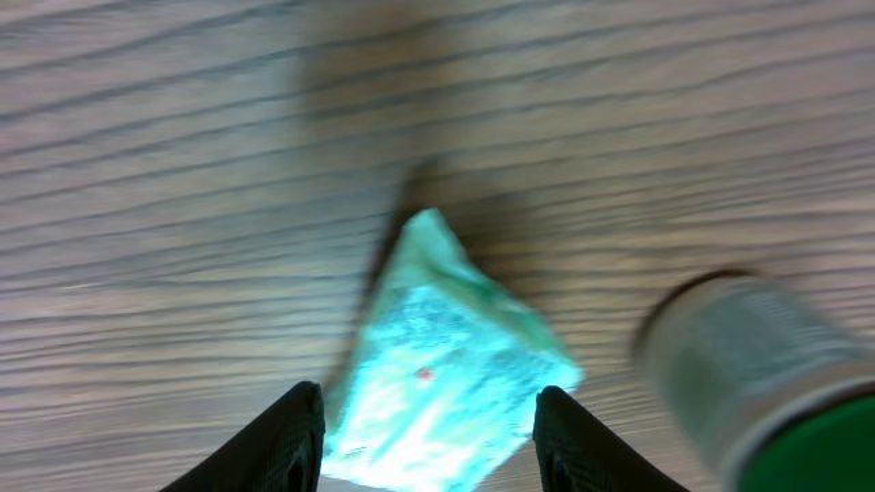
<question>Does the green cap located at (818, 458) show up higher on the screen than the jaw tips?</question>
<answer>No.</answer>
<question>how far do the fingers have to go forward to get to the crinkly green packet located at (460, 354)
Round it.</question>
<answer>Estimated 3 cm.</answer>
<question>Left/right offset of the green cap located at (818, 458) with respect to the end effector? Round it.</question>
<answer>Estimate: 10 cm to the right.</answer>
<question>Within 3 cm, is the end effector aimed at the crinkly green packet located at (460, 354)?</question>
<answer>Yes.</answer>
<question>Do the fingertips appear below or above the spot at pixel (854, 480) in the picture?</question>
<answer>In the picture, the fingertips are above the spot at pixel (854, 480).</answer>
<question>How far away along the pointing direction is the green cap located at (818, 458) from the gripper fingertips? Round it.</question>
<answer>The green cap located at (818, 458): 1 cm.</answer>
